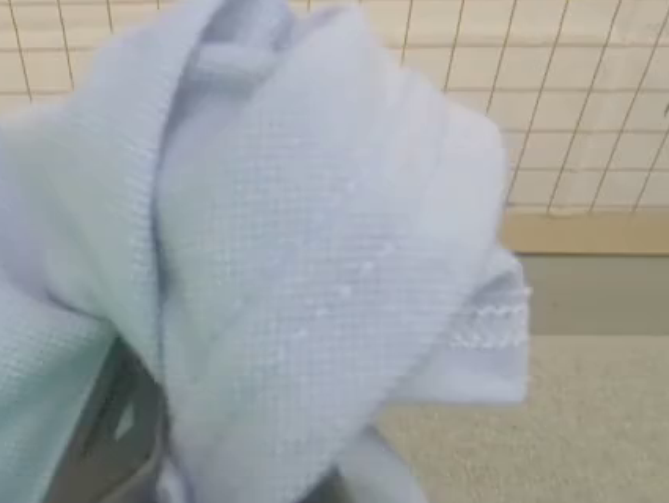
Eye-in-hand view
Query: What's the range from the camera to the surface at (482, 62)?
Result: 779mm from the camera.
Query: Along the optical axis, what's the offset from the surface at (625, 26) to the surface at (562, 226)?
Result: About 158mm.
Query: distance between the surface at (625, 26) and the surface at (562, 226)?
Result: 235mm or so.
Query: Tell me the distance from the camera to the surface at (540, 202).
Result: About 901mm from the camera.
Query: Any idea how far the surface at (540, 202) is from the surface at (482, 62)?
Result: Close to 192mm.
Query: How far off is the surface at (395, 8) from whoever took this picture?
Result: Roughly 733mm.
